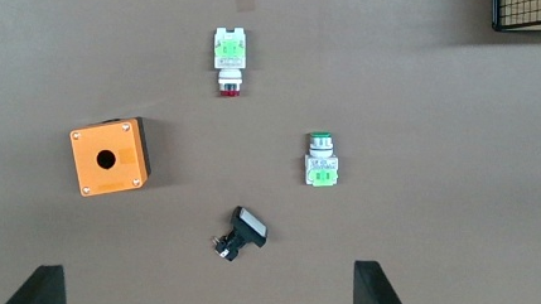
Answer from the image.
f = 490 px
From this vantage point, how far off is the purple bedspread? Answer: I don't see a purple bedspread.
Which way should the end effector shift to line up with the small black switch @ (244, 232), left or right? Answer: Right.
What's the lateral misalignment of the green-and-white switch @ (322, 160) relative to the jaws? Answer: Right 4.2 inches.
